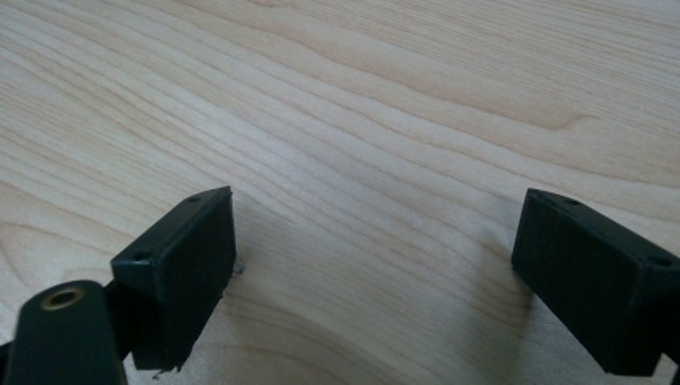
### Distance of point column 491, row 68 from the lens?
13.7 centimetres.

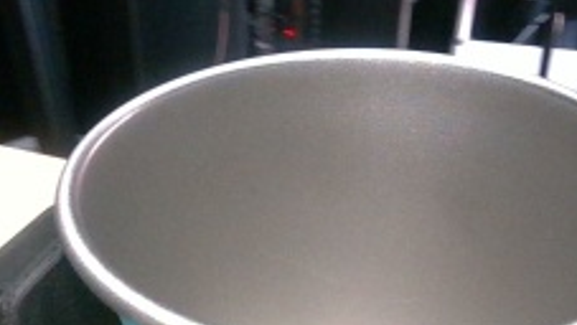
### Distance of point column 453, row 11 from the lens?
173.5 centimetres.

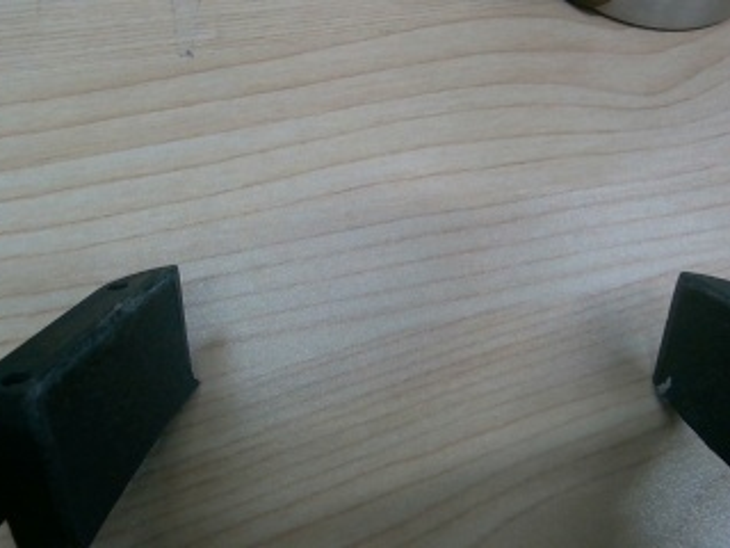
### Distance of point column 87, row 414 from the lens?
6.2 centimetres.

